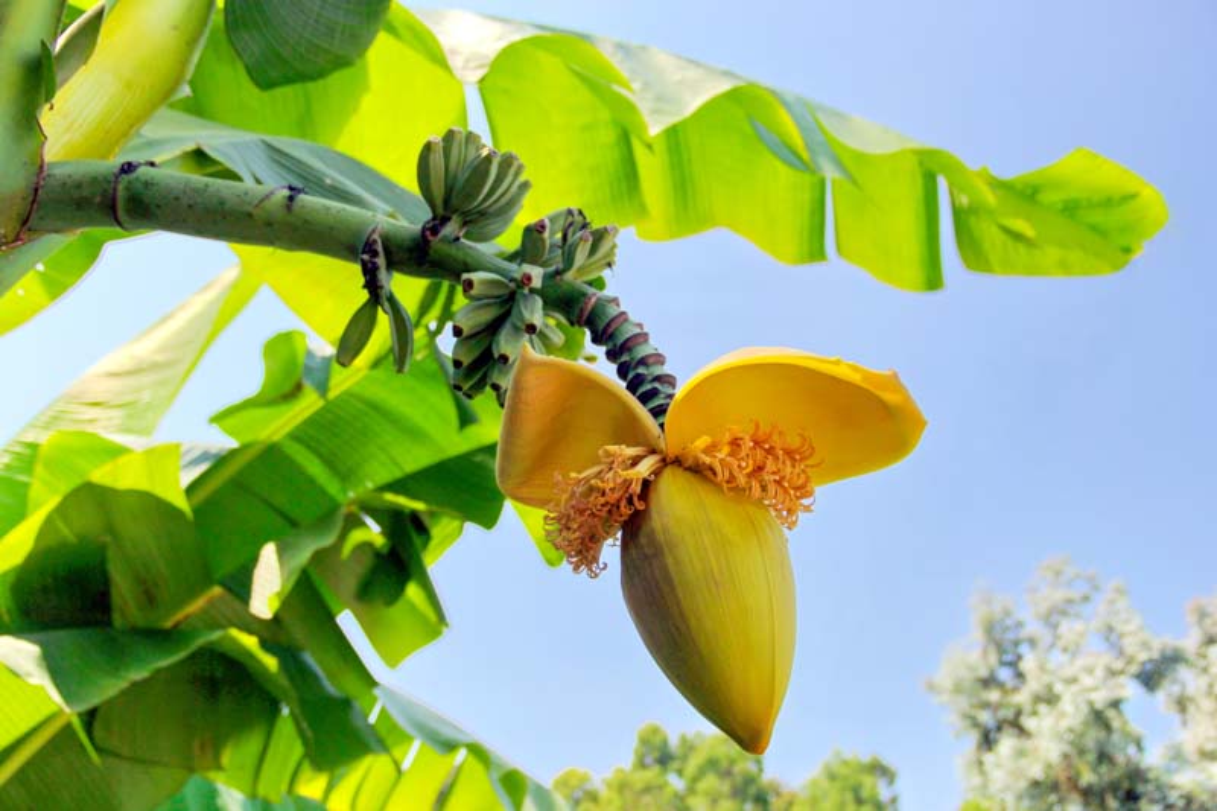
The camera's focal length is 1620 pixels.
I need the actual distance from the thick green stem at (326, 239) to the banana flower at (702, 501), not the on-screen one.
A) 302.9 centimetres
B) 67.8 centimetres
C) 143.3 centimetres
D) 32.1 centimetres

D

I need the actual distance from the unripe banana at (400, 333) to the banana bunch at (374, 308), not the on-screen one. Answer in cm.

2.6 centimetres

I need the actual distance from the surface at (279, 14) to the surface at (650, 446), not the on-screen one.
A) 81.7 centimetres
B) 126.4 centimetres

A

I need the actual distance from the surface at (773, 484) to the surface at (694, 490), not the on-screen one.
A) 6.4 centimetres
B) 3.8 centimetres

A

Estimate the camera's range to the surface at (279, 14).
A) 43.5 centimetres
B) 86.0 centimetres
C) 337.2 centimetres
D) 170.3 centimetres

D

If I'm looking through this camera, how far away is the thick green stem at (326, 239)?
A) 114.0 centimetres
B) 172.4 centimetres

A

